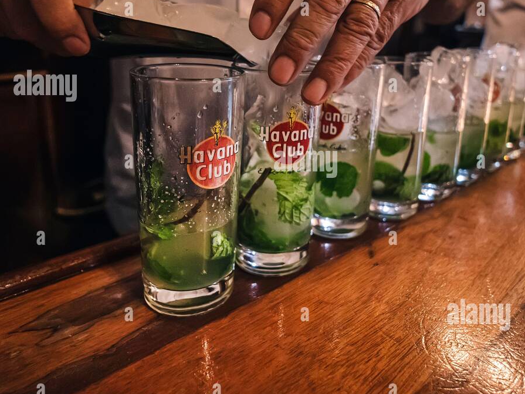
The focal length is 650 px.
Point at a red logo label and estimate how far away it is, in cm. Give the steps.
Pixel: (211, 158)
Endpoints: (196, 184), (226, 122)
Span in the image = sqrt((226 - 196)^2 + (184 - 122)^2) = 69 px
Physical span: about 3.9 cm
Distance from the camera = focal length * physical span / span in the image = 650 * 3.9 / 69 = 36.7 cm
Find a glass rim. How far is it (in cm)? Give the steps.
Pixel: (152, 77)
Endpoints: (129, 72), (242, 72)
Span in the image = 242 - 129 = 113 px
Physical span: about 6.5 cm
Distance from the camera = focal length * physical span / span in the image = 650 * 6.5 / 113 = 37.4 cm
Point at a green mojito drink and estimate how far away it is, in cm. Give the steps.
Pixel: (188, 181)
Endpoints: (185, 63), (188, 315)
Span in the image = sqrt((188 - 185)^2 + (315 - 63)^2) = 252 px
Physical span: about 14.8 cm
Distance from the camera = focal length * physical span / span in the image = 650 * 14.8 / 252 = 38.2 cm
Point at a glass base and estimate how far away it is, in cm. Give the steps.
Pixel: (186, 297)
Endpoints: (145, 300), (231, 294)
Span in the image = sqrt((231 - 145)^2 + (300 - 294)^2) = 86 px
Physical span: about 5.2 cm
Distance from the camera = focal length * physical span / span in the image = 650 * 5.2 / 86 = 39.3 cm
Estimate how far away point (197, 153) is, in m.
0.369
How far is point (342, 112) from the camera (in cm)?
47.8
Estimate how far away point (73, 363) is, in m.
0.351
